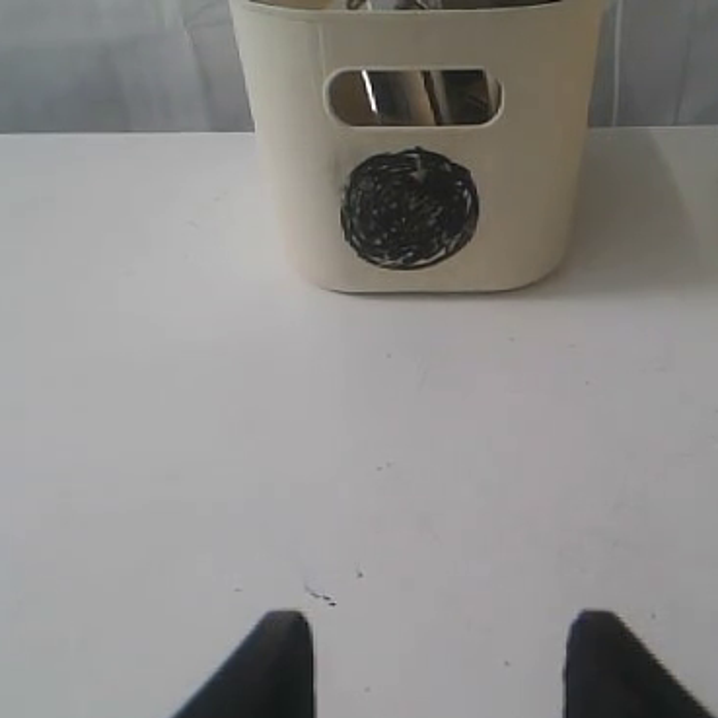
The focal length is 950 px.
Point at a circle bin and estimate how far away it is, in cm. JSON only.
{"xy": [415, 205], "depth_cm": 45.9}
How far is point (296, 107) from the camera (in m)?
0.431
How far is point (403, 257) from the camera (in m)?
0.479
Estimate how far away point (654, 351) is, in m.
0.456
